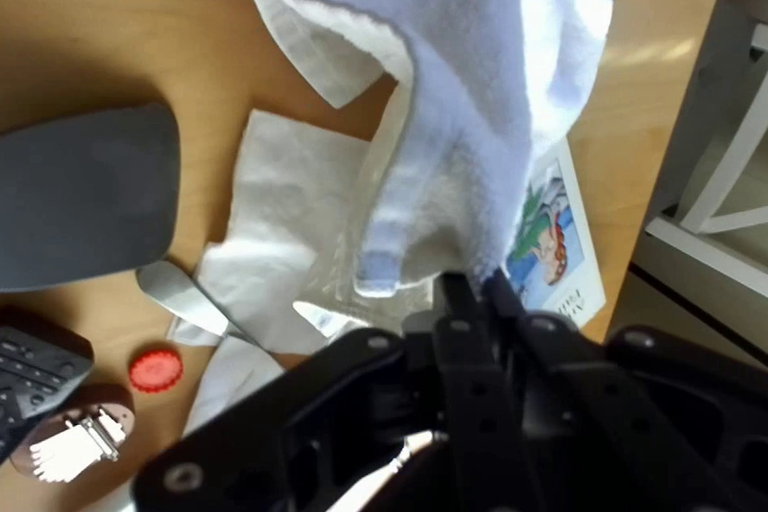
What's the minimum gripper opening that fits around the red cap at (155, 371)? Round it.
~3 centimeters
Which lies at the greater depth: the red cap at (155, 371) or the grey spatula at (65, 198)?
the red cap
